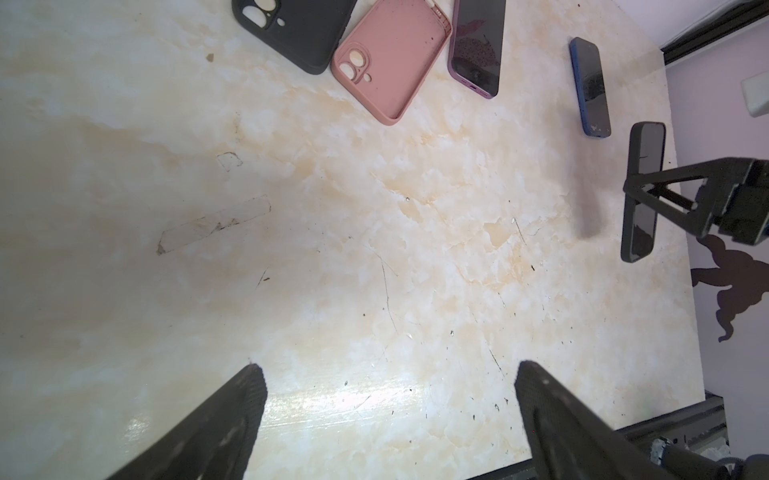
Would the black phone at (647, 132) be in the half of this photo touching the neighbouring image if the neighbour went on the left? no
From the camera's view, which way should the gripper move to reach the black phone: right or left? right
